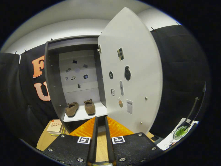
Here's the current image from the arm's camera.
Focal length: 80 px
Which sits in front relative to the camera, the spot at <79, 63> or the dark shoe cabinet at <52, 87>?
dark shoe cabinet at <52, 87>
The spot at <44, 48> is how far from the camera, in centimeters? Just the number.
60.3
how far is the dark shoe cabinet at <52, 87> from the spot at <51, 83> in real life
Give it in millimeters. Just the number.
30
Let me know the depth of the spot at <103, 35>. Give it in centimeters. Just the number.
31.8
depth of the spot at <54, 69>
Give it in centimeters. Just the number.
42.9
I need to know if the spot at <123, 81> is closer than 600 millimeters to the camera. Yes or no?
Yes
